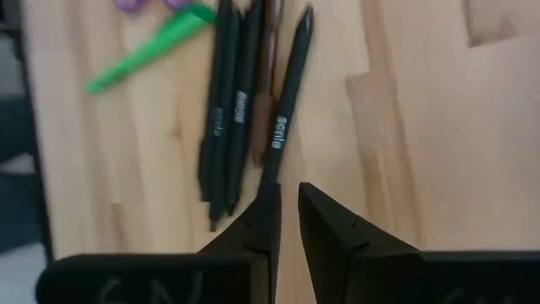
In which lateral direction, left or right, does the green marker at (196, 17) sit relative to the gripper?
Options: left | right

left

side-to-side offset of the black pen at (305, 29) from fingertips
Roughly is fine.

0.01 metres to the right.

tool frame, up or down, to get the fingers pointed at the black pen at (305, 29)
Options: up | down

up

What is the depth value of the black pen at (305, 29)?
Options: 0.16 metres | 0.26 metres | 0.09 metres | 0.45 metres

0.16 metres

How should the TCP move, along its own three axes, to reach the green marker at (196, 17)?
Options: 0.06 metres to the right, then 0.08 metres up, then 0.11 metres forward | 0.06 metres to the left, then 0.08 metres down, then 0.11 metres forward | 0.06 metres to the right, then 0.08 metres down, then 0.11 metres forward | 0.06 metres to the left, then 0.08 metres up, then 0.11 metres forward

0.06 metres to the left, then 0.08 metres up, then 0.11 metres forward

